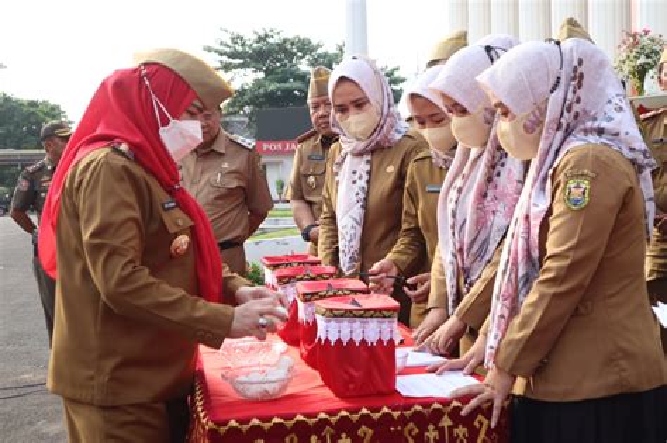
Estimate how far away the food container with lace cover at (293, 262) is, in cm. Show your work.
Edge pixels: (263, 272), (320, 262)
Actual span ≈ 22.6 cm
Apparent span = √((320 − 263)² + (272 − 262)²) = 58 px
Focal length ≈ 750 px
Distance = focal length × actual span / apparent span = 750 × 22.6 / 58 = 292.2 cm
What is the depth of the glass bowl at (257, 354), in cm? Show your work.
Edge pixels: (219, 354), (286, 348)
Actual span ≈ 21.2 cm
Apparent span = √((286 − 219)² + (354 − 348)²) = 67 px
Distance = focal length × actual span / apparent span = 750 × 21.2 / 67 = 237.3 cm
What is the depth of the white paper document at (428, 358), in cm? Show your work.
Edge pixels: (409, 350), (446, 359)
Actual span ≈ 11.9 cm
Apparent span = √((446 − 409)² + (359 − 350)²) = 38 px
Distance = focal length × actual span / apparent span = 750 × 11.9 / 38 = 234.9 cm
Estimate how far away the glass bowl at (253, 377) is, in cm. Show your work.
Edge pixels: (222, 378), (293, 359)
Actual span ≈ 19.0 cm
Apparent span = √((293 − 222)² + (378 − 359)²) = 73 px
Distance = focal length × actual span / apparent span = 750 × 19.0 / 73 = 195.2 cm
